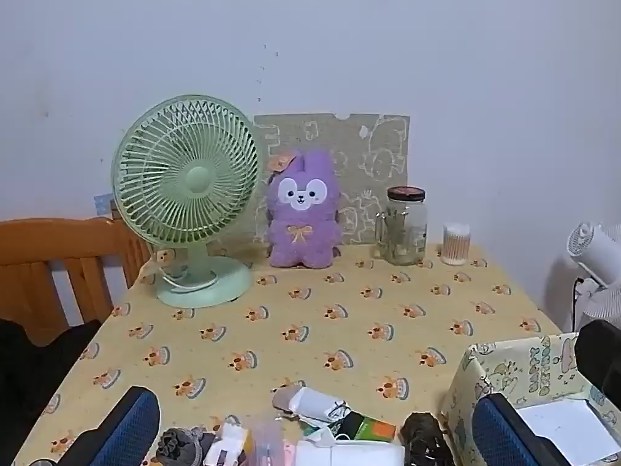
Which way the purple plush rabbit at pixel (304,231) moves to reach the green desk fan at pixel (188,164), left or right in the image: left.
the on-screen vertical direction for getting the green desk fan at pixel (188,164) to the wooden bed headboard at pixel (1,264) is down
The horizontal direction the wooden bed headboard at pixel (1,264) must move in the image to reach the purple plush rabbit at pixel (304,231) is right.
